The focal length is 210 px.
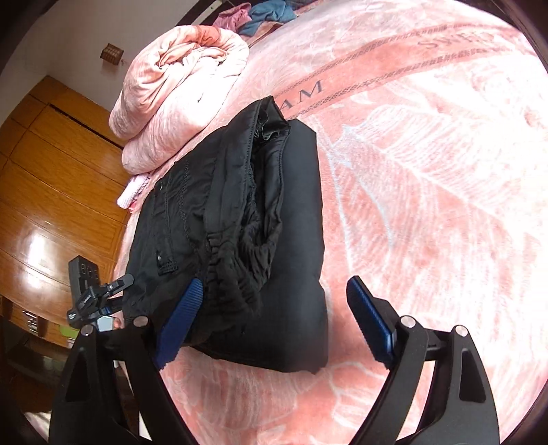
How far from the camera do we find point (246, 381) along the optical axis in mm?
163

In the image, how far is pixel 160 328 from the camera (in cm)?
6.5

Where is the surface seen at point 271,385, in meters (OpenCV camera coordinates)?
(-0.003, 0.144, 0.146)

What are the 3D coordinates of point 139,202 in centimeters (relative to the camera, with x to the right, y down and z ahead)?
(-61.3, -9.9, 80.2)

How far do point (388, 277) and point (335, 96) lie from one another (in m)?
0.24

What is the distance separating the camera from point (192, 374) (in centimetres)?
21.1

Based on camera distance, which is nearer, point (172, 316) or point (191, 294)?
point (172, 316)

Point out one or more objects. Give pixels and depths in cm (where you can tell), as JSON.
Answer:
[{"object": "pants", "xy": [291, 267]}, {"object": "rolled pink quilt", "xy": [178, 92], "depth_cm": 52.1}]

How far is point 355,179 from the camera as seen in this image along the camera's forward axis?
0.18 m

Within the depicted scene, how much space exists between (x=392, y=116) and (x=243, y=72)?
0.68 m

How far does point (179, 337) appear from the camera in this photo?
7.4cm

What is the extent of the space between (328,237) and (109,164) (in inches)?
96.72

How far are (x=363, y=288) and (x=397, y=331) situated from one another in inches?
1.18

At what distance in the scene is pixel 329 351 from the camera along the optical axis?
133 millimetres

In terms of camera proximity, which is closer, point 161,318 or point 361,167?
point 161,318

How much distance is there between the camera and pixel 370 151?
0.582 ft

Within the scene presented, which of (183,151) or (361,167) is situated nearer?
(361,167)

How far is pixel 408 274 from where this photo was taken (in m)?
0.12
